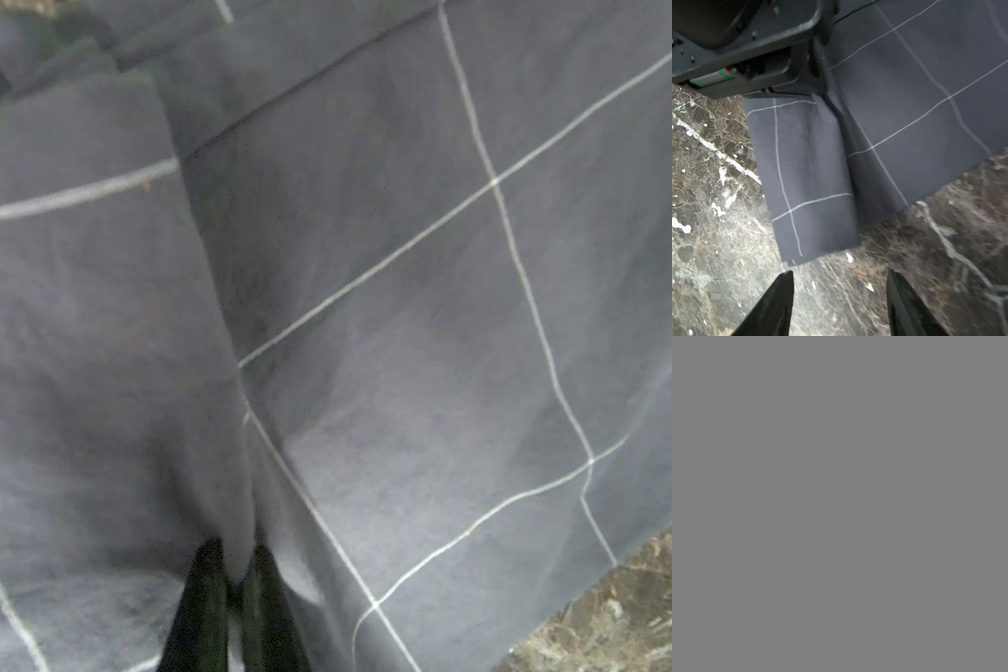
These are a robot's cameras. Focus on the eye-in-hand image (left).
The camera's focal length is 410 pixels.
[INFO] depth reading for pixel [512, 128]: 4.5 inches
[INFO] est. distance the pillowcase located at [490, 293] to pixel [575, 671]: 7.8 inches
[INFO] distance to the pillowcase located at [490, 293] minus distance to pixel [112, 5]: 2.1 inches
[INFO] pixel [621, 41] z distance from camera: 4.8 inches
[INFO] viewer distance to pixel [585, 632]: 8.5 inches
